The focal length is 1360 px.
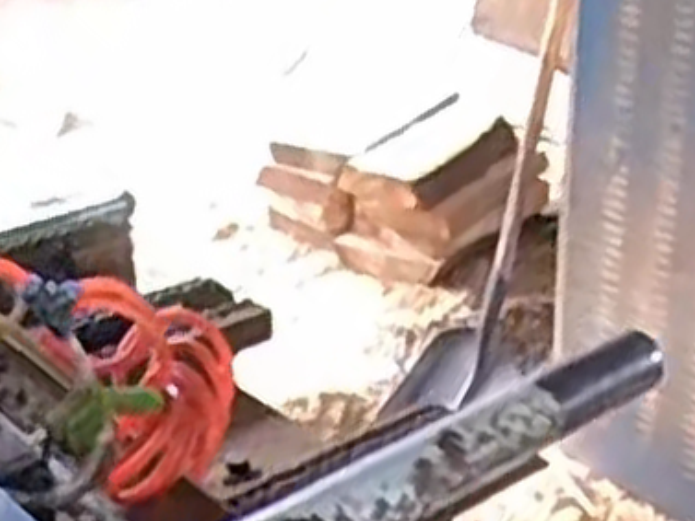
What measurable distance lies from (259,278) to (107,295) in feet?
6.28

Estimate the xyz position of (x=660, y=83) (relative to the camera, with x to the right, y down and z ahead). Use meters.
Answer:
(0.460, -0.260, 1.976)

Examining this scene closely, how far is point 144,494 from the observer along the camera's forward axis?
1075mm

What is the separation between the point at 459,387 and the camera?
2817 mm

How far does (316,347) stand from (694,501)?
0.86 metres

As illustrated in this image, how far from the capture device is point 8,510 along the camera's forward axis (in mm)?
744

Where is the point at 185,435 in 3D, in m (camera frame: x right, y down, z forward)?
(-0.130, 0.140, 1.089)

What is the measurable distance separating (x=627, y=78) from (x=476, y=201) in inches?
37.42

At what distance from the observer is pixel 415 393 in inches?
109.17

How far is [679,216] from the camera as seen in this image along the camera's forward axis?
2.08 m

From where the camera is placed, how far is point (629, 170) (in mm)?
2089

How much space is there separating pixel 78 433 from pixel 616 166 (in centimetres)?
135.9

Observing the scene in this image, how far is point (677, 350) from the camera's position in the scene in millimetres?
2187

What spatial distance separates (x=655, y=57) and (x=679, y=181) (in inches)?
7.59

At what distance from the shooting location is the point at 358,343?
111.49 inches

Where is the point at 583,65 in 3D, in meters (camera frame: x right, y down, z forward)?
(0.381, -0.315, 2.173)

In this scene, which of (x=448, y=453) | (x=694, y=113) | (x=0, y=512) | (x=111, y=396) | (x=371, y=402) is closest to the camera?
(x=0, y=512)

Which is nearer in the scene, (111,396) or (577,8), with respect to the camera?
(111,396)

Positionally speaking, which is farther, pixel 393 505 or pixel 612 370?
pixel 612 370

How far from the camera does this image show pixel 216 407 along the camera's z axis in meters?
1.12

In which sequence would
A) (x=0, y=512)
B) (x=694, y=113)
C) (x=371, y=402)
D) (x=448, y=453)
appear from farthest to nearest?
(x=371, y=402)
(x=694, y=113)
(x=448, y=453)
(x=0, y=512)

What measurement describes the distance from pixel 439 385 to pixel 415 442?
6.620 ft

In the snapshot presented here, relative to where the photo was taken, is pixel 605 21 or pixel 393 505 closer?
pixel 393 505
